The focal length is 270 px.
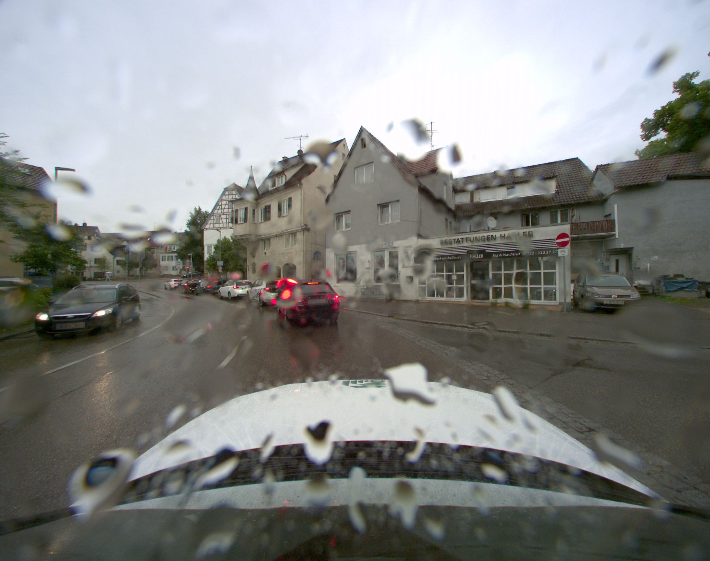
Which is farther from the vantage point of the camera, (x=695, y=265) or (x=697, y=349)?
(x=695, y=265)

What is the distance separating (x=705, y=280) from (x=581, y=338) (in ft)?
56.3

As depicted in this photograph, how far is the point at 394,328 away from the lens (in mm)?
7987

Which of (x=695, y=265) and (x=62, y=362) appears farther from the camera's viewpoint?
(x=695, y=265)

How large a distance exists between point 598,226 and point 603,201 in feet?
7.59

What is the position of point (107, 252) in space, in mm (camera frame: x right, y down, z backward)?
(-61761, -6396, -65089)

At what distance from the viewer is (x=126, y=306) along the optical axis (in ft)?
29.1

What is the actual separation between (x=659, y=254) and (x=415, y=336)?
20.7 metres

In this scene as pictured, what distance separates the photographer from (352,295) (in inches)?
739

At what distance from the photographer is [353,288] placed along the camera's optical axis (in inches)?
736

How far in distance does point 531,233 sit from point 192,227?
7773 cm

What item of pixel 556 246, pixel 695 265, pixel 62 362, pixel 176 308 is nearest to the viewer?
pixel 62 362

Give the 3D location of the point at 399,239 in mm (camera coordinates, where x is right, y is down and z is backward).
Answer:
(2470, -2406, -16516)

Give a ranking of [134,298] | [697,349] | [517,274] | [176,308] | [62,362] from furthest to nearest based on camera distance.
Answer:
[176,308] > [517,274] > [134,298] > [62,362] > [697,349]

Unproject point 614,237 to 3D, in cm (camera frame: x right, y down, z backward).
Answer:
(1751, -281, -1828)

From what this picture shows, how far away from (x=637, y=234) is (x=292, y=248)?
24852 mm

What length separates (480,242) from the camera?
13.8m

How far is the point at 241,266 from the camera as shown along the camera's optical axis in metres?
36.8

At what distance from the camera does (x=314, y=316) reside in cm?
835

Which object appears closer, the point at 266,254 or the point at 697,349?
the point at 697,349

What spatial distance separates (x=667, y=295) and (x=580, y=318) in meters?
10.9

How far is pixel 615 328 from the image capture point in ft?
25.9

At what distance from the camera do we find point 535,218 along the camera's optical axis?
2417cm
